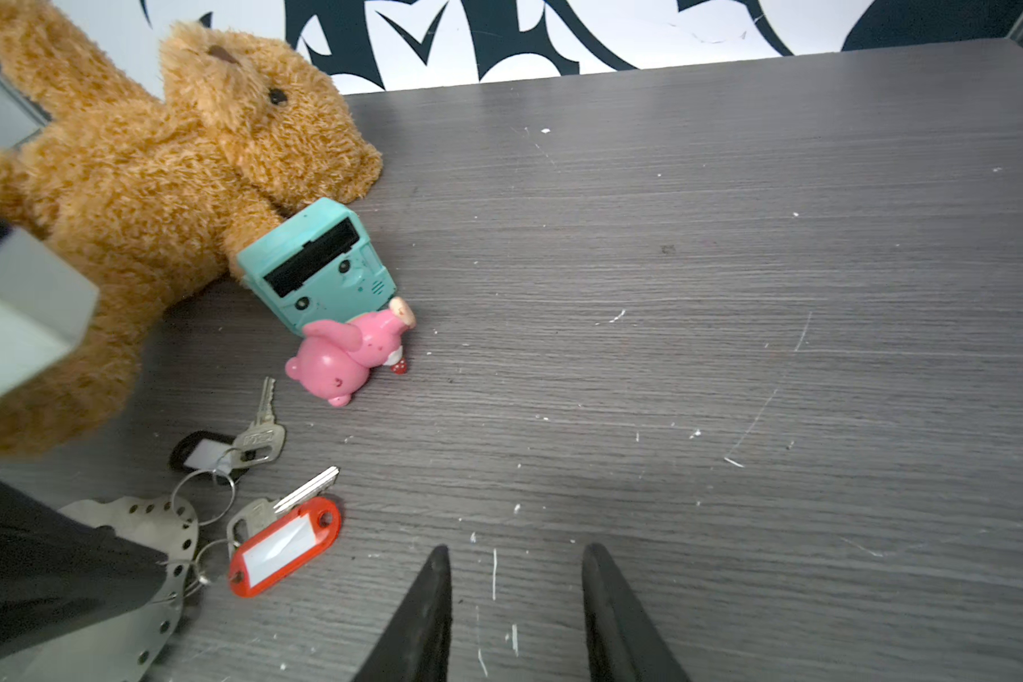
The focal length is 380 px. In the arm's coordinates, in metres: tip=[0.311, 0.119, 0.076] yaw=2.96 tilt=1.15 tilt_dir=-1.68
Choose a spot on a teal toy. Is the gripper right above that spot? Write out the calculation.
Teal toy: pixel (317, 266)
Going straight down, the gripper lands at: (545, 600)
Gap right in the picture ~ -0.110 m
Gap up in the picture ~ 0.141 m
Picture right, in the arm's axes = (cos(yaw), sin(yaw)) = (cos(2.96), sin(2.96)) = (-0.984, 0.181)
Picture up, in the arm's axes = (-sin(yaw), cos(yaw)) = (-0.181, -0.984)
Move = gap right * picture right + gap up * picture up = -0.110 * (-0.984, 0.181) + 0.141 * (-0.181, -0.984) = (0.083, -0.159) m
Target = tip + move = (0.311, 0.119) + (0.083, -0.159) = (0.394, -0.040) m
Distance to move = sqrt(0.083**2 + (-0.159)**2) = 0.179 m
Lined up (within 0.02 m)? 0.179 >= 0.02, so no
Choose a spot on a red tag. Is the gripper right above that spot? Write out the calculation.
Red tag: pixel (284, 546)
Going straight down, the gripper lands at: (545, 600)
Gap right in the picture ~ -0.114 m
Gap up in the picture ~ 0.021 m
Picture right, in the arm's axes = (cos(yaw), sin(yaw)) = (cos(2.96), sin(2.96)) = (-0.984, 0.181)
Picture up, in the arm's axes = (-sin(yaw), cos(yaw)) = (-0.181, -0.984)
Move = gap right * picture right + gap up * picture up = -0.114 * (-0.984, 0.181) + 0.021 * (-0.181, -0.984) = (0.108, -0.041) m
Target = tip + move = (0.311, 0.119) + (0.108, -0.041) = (0.419, 0.078) m
Distance to move = sqrt(0.108**2 + (-0.041)**2) = 0.116 m
Lined up (within 0.02 m)? 0.116 >= 0.02, so no
